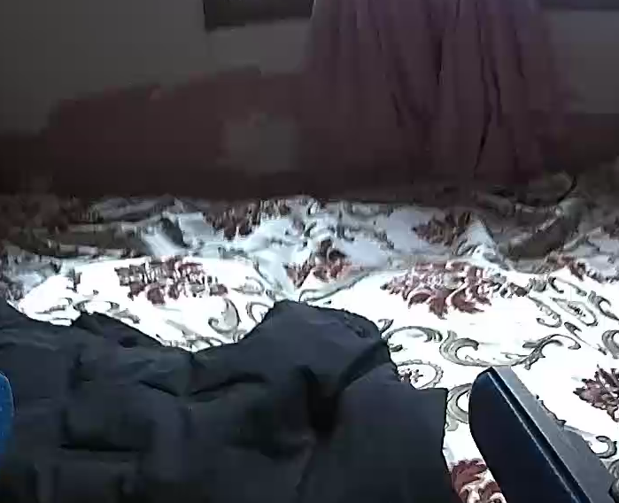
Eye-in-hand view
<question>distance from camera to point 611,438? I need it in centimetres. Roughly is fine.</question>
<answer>42</answer>
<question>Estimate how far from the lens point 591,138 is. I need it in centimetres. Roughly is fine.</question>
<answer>126</answer>
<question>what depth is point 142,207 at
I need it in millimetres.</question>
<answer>1252</answer>
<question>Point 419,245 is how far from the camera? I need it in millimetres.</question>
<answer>1011</answer>
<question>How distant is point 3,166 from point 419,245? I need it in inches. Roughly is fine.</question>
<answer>52</answer>
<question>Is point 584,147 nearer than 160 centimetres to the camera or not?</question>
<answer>Yes</answer>
